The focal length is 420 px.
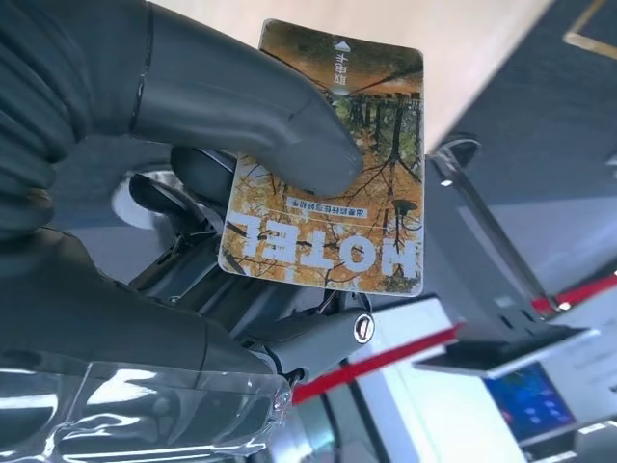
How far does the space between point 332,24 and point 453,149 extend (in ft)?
6.01

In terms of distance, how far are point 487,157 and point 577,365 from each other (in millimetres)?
5752

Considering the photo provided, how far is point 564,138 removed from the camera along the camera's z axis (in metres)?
2.37

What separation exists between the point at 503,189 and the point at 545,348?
183.2 centimetres

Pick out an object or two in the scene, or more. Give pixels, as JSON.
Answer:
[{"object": "room key card", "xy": [348, 231]}]

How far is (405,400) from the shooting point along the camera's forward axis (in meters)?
3.02

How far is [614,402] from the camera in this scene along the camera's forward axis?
5769 mm

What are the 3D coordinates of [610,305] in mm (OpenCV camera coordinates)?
(4519, 1103, 5813)

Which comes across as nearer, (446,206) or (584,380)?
(446,206)

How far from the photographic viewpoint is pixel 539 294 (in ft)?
5.31

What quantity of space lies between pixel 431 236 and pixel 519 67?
0.98 metres

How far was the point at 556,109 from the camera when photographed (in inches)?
82.48

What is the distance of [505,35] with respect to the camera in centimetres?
46.5

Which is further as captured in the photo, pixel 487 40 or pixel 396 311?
pixel 396 311

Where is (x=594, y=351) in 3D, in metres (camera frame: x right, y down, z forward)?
(4.416, 1.856, 6.017)

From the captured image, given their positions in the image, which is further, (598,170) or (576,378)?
(576,378)

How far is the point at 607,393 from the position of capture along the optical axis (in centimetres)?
584.1

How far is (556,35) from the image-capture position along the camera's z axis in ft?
5.41
